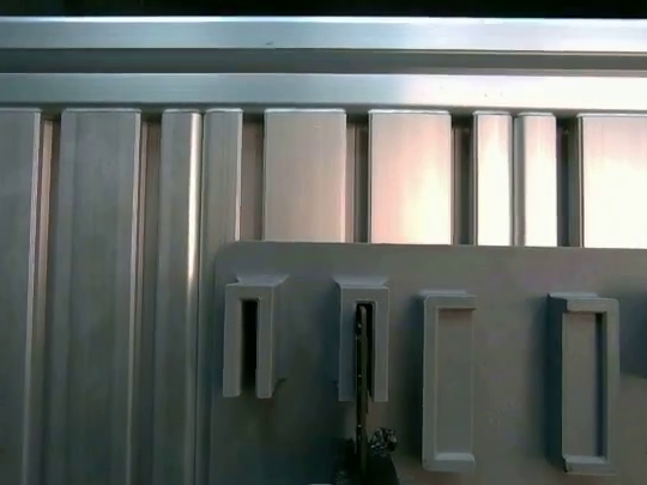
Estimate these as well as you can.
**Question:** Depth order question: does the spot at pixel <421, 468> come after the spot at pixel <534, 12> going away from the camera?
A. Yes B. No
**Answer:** B

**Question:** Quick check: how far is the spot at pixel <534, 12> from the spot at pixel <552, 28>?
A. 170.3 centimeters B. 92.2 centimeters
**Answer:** B

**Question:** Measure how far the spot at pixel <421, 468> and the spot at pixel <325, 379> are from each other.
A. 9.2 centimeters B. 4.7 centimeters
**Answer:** B

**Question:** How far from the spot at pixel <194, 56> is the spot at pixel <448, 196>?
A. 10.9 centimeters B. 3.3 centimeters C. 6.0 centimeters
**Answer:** A

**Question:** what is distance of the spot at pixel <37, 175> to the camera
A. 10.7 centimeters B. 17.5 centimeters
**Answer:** B

